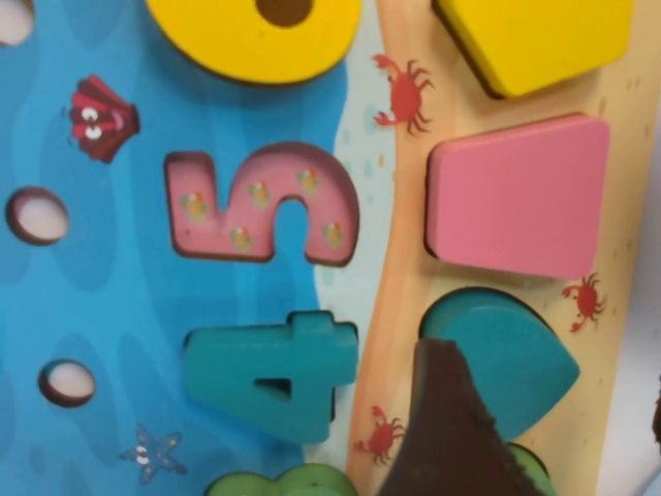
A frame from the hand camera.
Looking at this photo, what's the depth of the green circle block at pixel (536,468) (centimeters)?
15.7
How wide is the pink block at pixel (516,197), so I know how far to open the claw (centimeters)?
3.5
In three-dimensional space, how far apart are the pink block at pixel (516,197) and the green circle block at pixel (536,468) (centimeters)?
7.2
